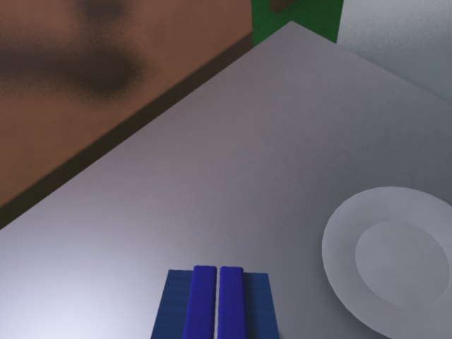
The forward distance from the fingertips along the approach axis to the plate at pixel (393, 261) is 25.4cm.
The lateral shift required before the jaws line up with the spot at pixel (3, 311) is 23.7cm left.
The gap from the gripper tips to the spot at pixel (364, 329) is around 31.4cm.
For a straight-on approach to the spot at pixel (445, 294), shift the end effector 21.3cm right and 16.3cm down.
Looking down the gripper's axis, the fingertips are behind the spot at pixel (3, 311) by 25.2cm.
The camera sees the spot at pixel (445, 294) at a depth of 36.6cm.
